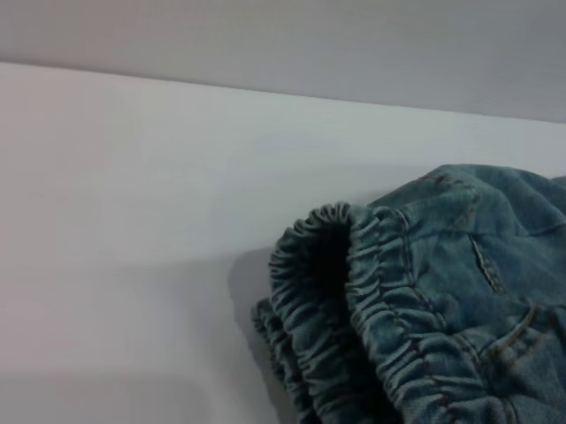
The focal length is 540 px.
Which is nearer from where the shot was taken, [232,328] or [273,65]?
[232,328]

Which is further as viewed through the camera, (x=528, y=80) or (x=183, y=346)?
(x=528, y=80)

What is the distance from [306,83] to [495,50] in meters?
0.147

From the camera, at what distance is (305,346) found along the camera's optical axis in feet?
0.741

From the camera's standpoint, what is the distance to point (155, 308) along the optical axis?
9.31 inches

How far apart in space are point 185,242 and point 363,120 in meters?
0.187

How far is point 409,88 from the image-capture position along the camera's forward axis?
41.1 cm

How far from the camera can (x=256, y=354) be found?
240 millimetres

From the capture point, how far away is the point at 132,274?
0.801 ft

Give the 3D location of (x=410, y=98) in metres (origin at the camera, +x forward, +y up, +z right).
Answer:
(0.420, 0.090, 0.104)

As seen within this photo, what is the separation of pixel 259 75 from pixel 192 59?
0.048m

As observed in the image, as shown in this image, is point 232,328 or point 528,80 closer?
point 232,328

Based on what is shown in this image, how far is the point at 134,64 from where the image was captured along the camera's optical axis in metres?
0.331

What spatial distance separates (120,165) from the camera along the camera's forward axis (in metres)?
0.285

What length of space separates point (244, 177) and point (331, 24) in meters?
0.117

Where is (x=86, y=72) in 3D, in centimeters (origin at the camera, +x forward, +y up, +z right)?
(32.4, 8.4, -11.4)

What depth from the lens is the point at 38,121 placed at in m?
0.285

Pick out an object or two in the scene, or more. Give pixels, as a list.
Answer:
- ruffled band [371,328]
